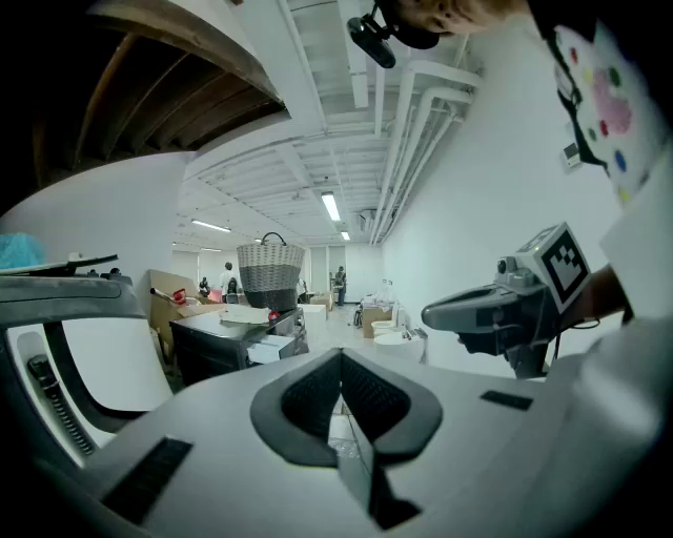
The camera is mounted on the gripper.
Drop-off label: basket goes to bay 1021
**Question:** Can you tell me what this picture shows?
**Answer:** A fisheye view over a gripper's dark jaws shows a bright white workshop-like room with a woven basket, cluttered surfaces, ceiling pipes, a second handheld gripper on the right and people in the background.

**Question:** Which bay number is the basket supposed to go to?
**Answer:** Bay 1021

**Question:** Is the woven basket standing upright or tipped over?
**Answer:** Standing upright

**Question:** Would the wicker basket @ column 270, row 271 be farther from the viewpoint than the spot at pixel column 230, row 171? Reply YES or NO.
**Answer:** NO

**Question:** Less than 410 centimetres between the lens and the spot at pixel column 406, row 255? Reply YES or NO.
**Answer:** YES

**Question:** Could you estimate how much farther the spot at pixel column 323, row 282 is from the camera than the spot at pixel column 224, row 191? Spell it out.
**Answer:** two hundred forty-five centimetres

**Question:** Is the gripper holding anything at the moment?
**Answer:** No, there doesn't appear to be anything held between its jaws.

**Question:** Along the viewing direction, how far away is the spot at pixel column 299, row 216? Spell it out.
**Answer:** four hundred two centimetres

